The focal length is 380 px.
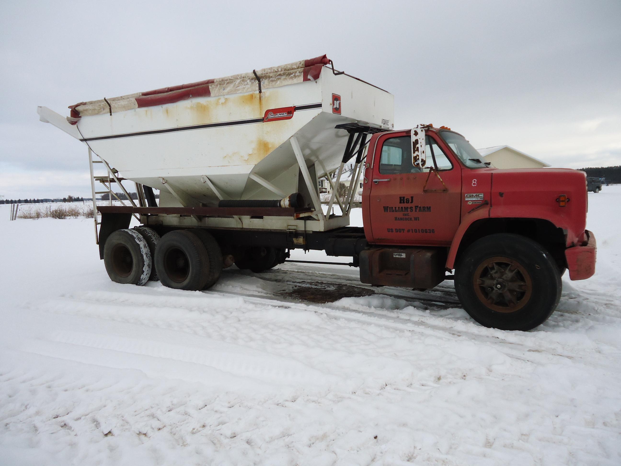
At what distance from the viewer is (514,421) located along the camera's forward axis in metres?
2.83

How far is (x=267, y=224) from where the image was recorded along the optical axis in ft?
21.4

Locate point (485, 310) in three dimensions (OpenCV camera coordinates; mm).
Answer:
(2112, 937, 4586)

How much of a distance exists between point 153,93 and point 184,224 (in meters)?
2.43

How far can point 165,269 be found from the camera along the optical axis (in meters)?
6.99

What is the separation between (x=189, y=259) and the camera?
666 cm

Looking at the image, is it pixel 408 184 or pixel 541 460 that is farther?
pixel 408 184

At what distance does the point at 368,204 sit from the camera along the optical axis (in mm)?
5387

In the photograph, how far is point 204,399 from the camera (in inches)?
126

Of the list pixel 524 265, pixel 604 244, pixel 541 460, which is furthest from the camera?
pixel 604 244

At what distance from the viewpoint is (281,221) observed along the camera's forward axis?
6387 millimetres

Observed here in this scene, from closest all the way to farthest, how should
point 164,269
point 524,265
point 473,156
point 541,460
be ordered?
point 541,460 < point 524,265 < point 473,156 < point 164,269

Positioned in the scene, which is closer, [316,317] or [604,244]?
[316,317]

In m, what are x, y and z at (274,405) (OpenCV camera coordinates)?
(-0.29, 1.41, 3.12)

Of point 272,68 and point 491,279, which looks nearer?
point 491,279

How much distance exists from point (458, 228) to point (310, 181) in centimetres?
231

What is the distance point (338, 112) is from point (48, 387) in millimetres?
4720

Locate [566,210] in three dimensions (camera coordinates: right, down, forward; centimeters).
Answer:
(283, -25, 421)

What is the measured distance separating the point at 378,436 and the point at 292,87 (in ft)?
15.0

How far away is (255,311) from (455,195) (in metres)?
3.14

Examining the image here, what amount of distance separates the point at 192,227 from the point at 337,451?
5621 millimetres

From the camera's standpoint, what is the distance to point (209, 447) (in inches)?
103

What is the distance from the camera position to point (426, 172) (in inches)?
196
